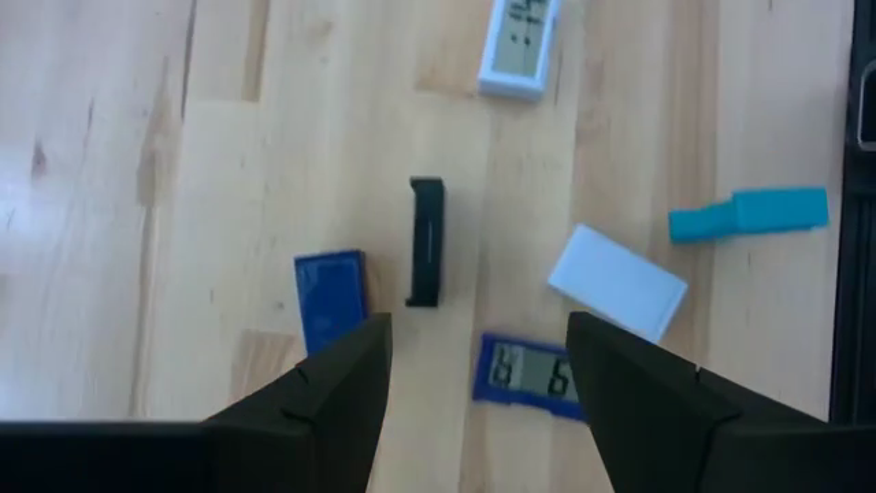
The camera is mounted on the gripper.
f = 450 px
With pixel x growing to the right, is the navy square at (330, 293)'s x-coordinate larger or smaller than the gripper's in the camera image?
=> smaller
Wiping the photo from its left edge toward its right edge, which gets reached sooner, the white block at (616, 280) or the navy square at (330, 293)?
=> the navy square
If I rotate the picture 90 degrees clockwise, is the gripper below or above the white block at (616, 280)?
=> above
